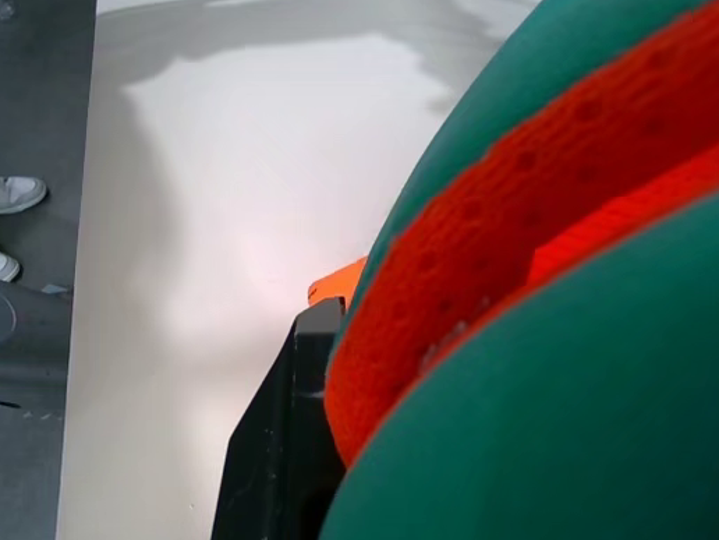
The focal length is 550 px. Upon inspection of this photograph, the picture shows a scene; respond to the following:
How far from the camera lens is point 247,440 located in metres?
0.069

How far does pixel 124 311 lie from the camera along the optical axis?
277mm

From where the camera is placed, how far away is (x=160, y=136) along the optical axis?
35.2 centimetres

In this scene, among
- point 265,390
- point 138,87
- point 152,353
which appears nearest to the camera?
point 265,390

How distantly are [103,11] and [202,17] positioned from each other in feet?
0.262

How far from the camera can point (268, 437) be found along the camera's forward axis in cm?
6.8

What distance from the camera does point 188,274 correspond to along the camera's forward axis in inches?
11.45

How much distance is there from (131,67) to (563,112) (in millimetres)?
408

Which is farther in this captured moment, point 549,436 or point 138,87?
point 138,87

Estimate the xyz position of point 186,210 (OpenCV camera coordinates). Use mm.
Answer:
(-102, -35, 317)

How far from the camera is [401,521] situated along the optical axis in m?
0.058

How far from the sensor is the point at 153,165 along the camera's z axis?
33.7cm

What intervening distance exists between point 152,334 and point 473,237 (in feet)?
0.797

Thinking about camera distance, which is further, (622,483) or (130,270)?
(130,270)

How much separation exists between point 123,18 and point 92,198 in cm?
19.1

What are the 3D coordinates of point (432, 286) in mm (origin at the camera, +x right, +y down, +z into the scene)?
(8, 2, 61)

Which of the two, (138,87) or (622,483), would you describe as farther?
(138,87)

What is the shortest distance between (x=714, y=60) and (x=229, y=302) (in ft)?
0.836

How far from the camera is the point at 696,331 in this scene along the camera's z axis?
0.165 feet

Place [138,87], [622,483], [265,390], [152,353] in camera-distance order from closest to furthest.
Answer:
[622,483] < [265,390] < [152,353] < [138,87]

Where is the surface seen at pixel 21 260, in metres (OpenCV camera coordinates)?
(-0.624, -0.018, 0.971)

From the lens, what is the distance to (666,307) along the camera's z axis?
0.051 metres

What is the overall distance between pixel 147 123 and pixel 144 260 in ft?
0.375
